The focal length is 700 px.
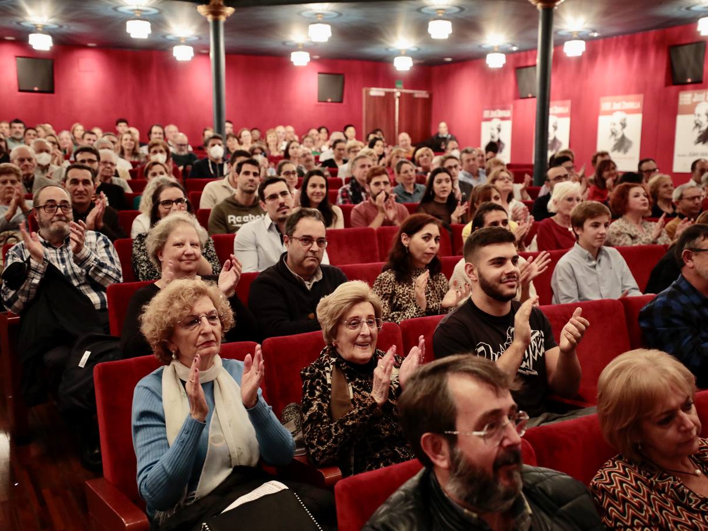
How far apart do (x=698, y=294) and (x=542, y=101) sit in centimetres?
596

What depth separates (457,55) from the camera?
15241mm

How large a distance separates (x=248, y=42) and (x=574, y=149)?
6.65 m

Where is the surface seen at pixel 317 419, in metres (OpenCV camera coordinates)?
(-0.11, 0.48, 2.16)

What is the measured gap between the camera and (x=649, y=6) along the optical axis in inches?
372

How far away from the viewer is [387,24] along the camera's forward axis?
1109cm

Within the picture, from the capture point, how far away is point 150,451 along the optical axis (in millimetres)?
1927

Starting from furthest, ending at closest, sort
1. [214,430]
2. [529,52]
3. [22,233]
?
[529,52] → [22,233] → [214,430]

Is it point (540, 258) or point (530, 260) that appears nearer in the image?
point (540, 258)

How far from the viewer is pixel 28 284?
11.0ft

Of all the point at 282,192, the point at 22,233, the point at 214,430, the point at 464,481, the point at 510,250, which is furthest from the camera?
the point at 282,192

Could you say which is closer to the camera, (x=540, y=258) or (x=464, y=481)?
(x=464, y=481)

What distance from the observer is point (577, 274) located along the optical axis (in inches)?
149

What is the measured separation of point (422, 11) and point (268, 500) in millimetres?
9189

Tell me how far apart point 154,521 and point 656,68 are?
11.8 meters

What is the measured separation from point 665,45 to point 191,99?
976cm

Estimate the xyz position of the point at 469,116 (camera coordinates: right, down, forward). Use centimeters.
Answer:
(272, -350, 1632)

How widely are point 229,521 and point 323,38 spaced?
366 inches

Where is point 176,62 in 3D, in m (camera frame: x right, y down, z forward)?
(-3.93, -4.50, 15.42)

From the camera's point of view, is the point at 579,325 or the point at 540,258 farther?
the point at 540,258

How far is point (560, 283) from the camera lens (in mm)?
3808

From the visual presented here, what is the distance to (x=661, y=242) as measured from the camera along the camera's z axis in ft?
16.2

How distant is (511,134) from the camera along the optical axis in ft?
49.5
